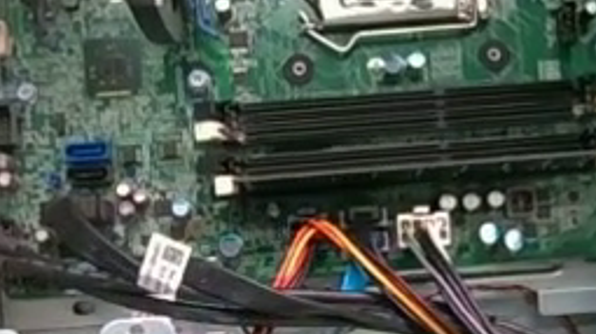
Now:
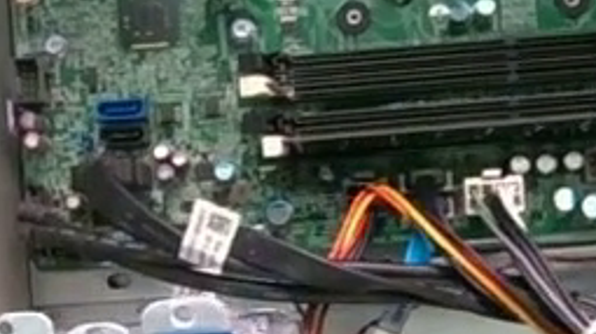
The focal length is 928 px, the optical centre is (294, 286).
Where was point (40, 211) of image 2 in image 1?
[12, 243]
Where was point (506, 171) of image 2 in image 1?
[434, 208]
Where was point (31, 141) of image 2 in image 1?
[3, 179]
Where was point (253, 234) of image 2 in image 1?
[205, 264]
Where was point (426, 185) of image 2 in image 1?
[363, 221]
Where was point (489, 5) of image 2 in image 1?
[420, 59]
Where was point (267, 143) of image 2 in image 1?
[219, 182]
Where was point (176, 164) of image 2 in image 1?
[136, 201]
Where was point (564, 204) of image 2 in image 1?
[488, 238]
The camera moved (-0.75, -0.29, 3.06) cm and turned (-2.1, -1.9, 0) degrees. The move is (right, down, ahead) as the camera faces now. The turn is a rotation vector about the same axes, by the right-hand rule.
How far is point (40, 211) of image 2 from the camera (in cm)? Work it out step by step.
Same point in image 1: (12, 243)
Lens distortion: small
With the camera's turn undone = (12, 243) rotated by (2.1, 1.9, 0) degrees = (45, 209)
Shift in x = 45 − 40 = 5 px, too small to triangulate
Depth ≈ 29.8 cm
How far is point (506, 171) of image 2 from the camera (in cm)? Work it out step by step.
Same point in image 1: (434, 208)
Lens distortion: small
With the camera's turn undone = (434, 208) rotated by (2.1, 1.9, 0) degrees = (466, 173)
Shift in x = 466 − 506 = -40 px
Pixels from centre = 466 − 294 = 172 px
Depth = (focal length × move right − pixels from centre × move ahead) ÷ shift = (928 × (-0.75) − 172 × 3.06) ÷ (-40) = (-696 − 526.32) ÷ (-40) = -1222.32 ÷ (-40) = 30.6 cm
